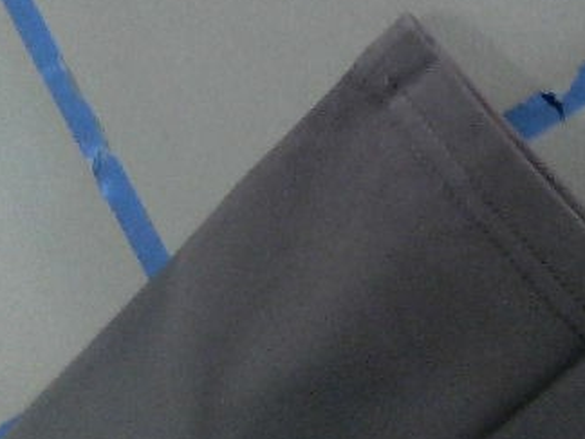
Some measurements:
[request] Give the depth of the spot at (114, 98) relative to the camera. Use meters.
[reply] 0.269 metres
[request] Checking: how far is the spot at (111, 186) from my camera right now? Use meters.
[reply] 0.272 metres
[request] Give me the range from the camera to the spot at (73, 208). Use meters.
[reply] 0.278 metres
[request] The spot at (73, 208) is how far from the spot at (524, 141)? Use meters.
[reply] 0.146 metres
